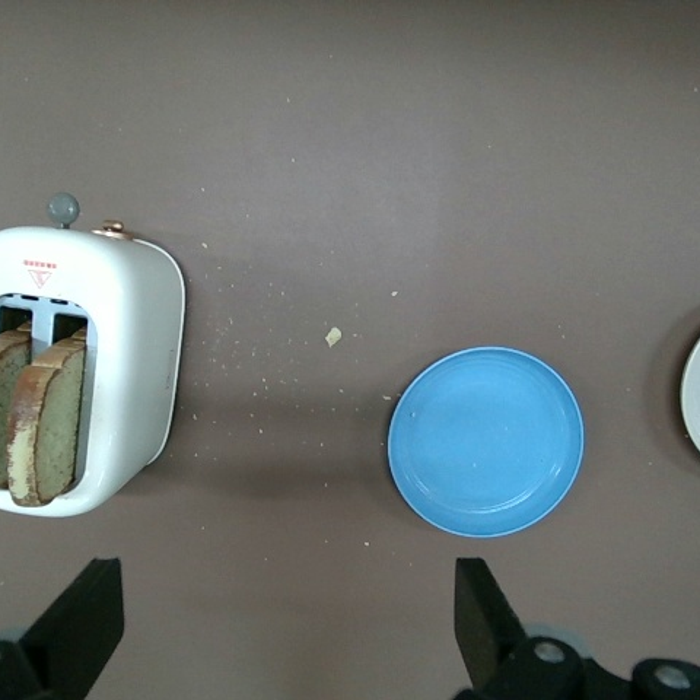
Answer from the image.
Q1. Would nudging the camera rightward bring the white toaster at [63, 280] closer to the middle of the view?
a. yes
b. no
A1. b. no

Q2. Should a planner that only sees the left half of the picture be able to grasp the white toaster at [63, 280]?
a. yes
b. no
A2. a. yes

